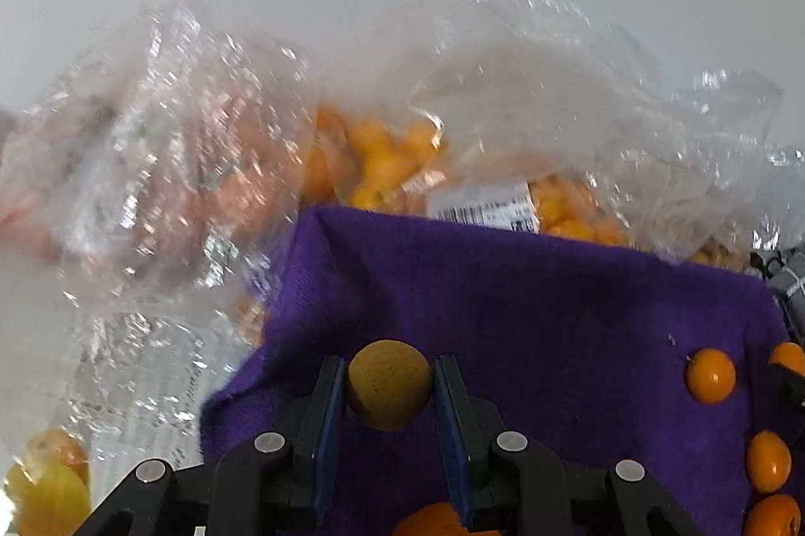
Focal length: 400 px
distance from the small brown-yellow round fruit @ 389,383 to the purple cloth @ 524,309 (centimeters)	11
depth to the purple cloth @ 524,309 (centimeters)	19
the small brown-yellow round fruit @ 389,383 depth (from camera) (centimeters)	11
